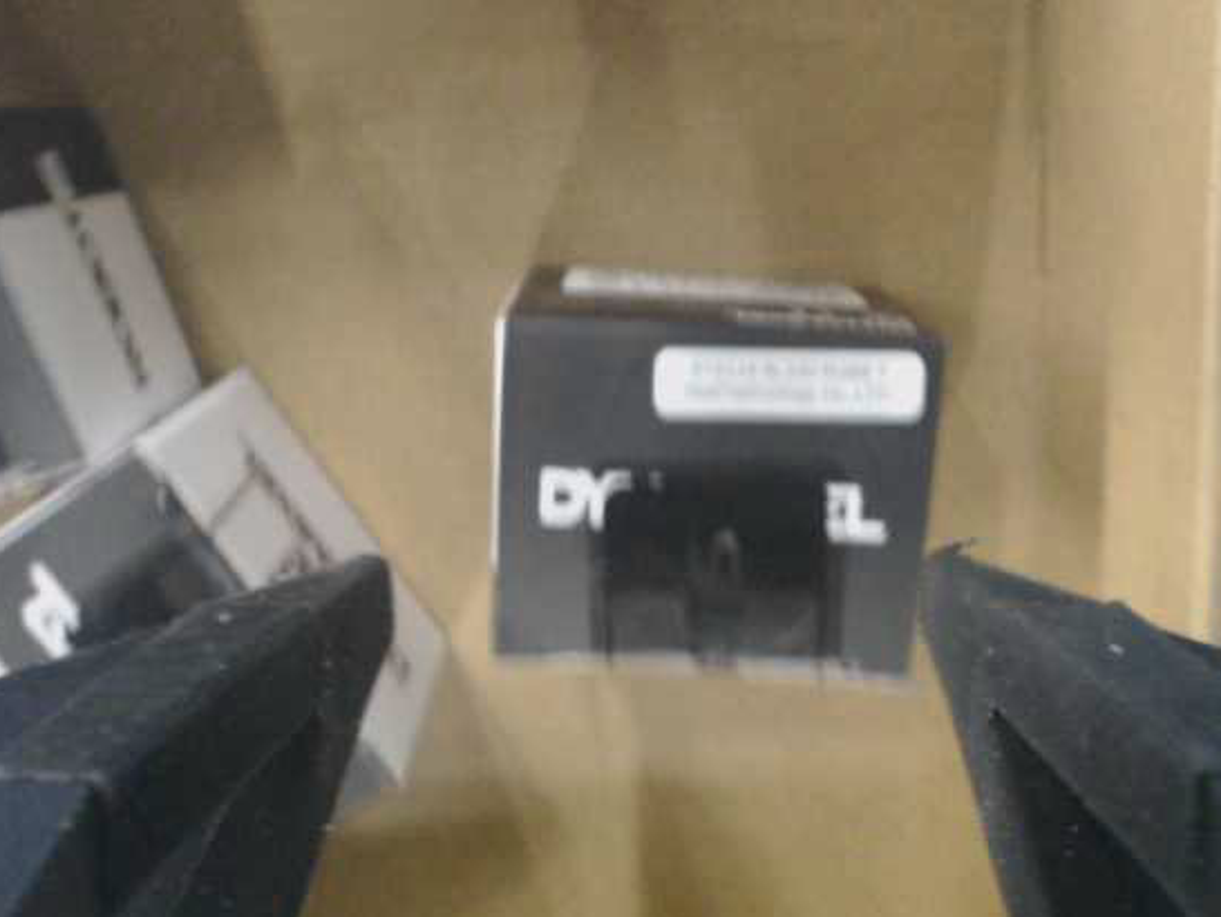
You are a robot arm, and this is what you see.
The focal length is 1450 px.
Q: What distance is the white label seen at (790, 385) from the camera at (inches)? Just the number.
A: 7.4
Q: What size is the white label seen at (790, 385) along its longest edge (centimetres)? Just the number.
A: 3.5
